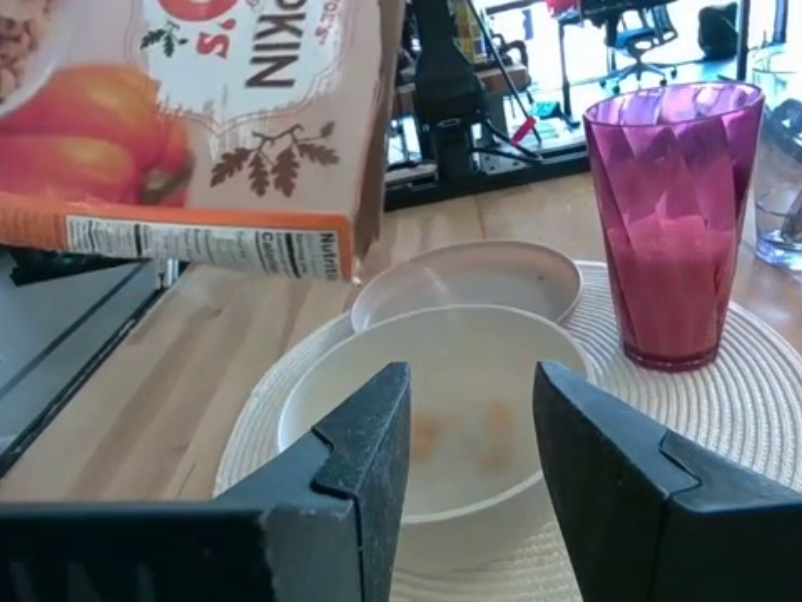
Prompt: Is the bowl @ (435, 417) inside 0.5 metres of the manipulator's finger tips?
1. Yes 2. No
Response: 1. Yes

